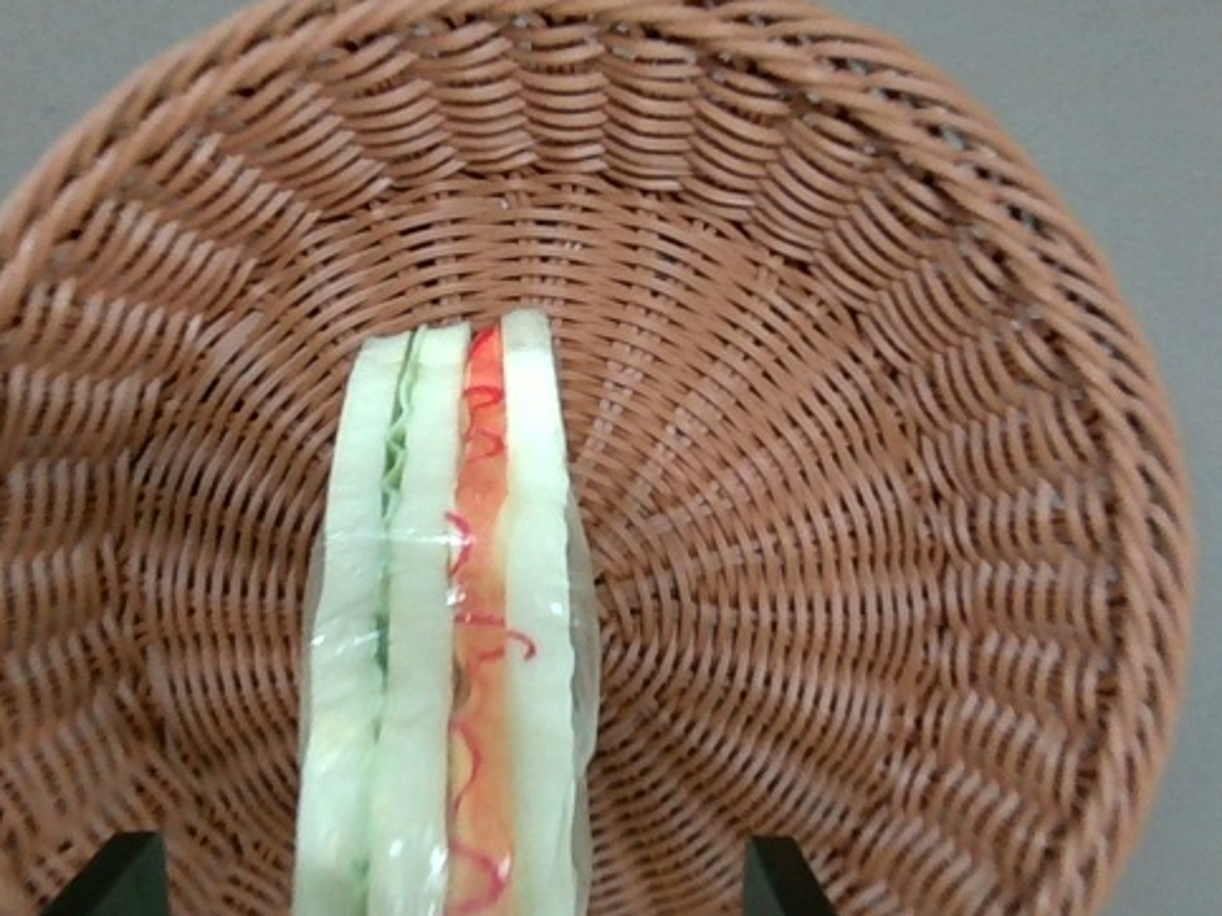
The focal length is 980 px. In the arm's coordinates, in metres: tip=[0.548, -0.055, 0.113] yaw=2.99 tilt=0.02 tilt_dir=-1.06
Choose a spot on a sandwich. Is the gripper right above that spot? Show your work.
Sandwich: pixel (441, 679)
Going straight down, the gripper lands at: (463, 851)
Gap right in the picture: about -0.005 m
Gap up in the picture: about 0.025 m
Picture right, in the arm's axes = (cos(yaw), sin(yaw)) = (cos(2.99), sin(2.99)) = (-0.989, 0.151)
Picture up, in the arm's axes = (-sin(yaw), cos(yaw)) = (-0.151, -0.989)
Move = gap right * picture right + gap up * picture up = -0.005 * (-0.989, 0.151) + 0.025 * (-0.151, -0.989) = (0.001, -0.025) m
New position = tip + move = (0.548, -0.055) + (0.001, -0.025) = (0.549, -0.080) m
Distance to move = sqrt(0.001^2 + (-0.025)^2) = 0.025 m
Lined up (within 0.02 m)? 0.025 >= 0.02, so no
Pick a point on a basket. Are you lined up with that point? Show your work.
Basket: pixel (858, 423)
Going straight down, the gripper lands at: (463, 851)
Gap right in the picture: about 0.094 m
Gap up in the picture: about 0.067 m
Picture right, in the arm's axes = (cos(yaw), sin(yaw)) = (cos(2.99), sin(2.99)) = (-0.989, 0.151)
Picture up, in the arm's axes = (-sin(yaw), cos(yaw)) = (-0.151, -0.989)
Move = gap right * picture right + gap up * picture up = 0.094 * (-0.989, 0.151) + 0.067 * (-0.151, -0.989) = (-0.103, -0.052) m
New position = tip + move = (0.548, -0.055) + (-0.103, -0.052) = (0.445, -0.107) m
Distance to move = sqrt((-0.103)^2 + (-0.052)^2) = 0.115 m
Lined up (within 0.02 m)? 0.115 >= 0.02, so no
